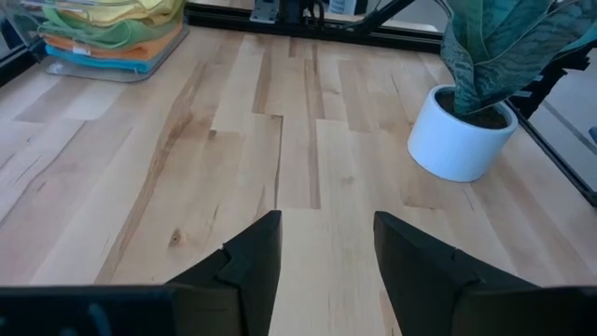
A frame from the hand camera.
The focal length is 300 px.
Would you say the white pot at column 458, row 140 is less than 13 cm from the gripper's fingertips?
No

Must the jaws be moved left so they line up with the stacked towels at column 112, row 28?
Yes

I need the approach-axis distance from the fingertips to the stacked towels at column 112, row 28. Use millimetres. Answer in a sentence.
Measured along the approach axis, the fingertips are short of the stacked towels at column 112, row 28 by 331 mm.

